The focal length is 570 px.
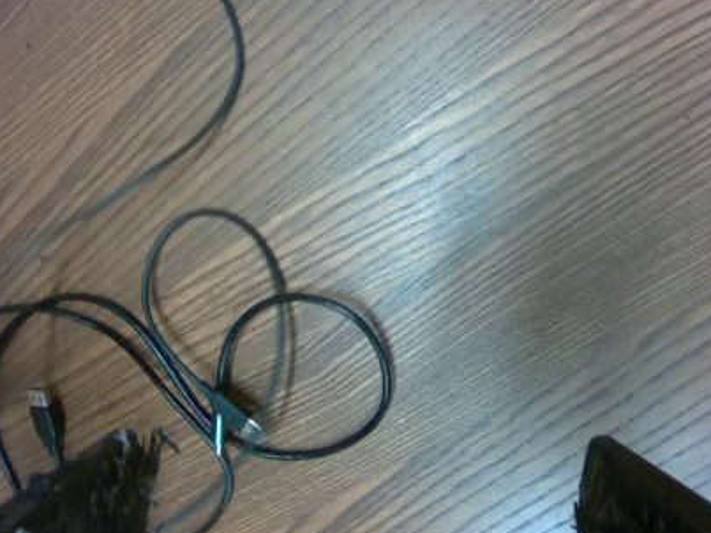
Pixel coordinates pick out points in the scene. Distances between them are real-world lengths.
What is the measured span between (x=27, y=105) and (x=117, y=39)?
3.01 inches

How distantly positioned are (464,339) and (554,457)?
0.083 meters

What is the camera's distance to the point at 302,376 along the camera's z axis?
34.9 cm

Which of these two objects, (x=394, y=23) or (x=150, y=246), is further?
(x=150, y=246)

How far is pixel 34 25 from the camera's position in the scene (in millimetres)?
364

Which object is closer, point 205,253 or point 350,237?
point 350,237

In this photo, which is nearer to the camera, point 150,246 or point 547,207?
point 547,207

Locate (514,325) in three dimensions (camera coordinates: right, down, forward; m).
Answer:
(0.089, 0.033, 0.317)

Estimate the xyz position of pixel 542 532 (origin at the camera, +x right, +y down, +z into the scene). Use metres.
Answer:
(0.108, 0.152, 0.327)

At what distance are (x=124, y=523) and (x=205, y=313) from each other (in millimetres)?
281

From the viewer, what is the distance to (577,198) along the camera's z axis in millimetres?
301

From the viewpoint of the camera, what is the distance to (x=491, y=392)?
324mm

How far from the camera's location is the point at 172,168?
1.157ft

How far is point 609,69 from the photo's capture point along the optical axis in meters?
0.290

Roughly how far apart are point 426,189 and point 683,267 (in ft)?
0.465

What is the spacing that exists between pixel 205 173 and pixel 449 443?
21.6cm

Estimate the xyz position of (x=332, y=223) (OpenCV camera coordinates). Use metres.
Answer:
(-0.013, -0.025, 0.334)

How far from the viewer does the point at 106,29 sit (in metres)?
0.352

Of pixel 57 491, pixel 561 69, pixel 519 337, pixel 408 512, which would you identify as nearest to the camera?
pixel 57 491

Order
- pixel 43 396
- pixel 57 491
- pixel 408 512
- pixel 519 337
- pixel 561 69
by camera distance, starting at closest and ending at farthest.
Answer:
pixel 57 491
pixel 561 69
pixel 519 337
pixel 408 512
pixel 43 396

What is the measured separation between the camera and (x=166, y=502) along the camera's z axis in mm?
381

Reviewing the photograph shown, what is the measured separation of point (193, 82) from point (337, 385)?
0.660ft

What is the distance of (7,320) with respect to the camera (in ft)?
1.290
